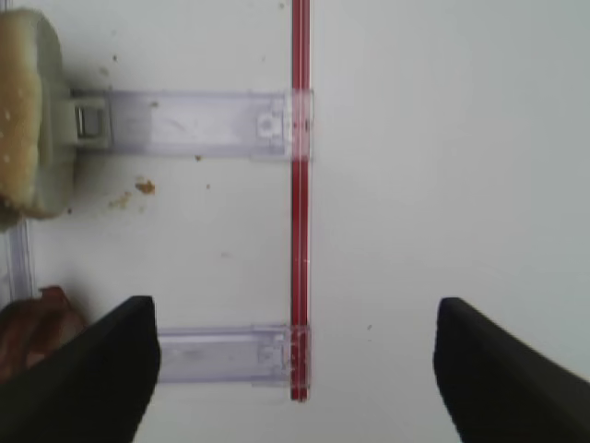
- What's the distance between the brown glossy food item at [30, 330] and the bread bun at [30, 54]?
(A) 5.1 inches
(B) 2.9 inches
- A
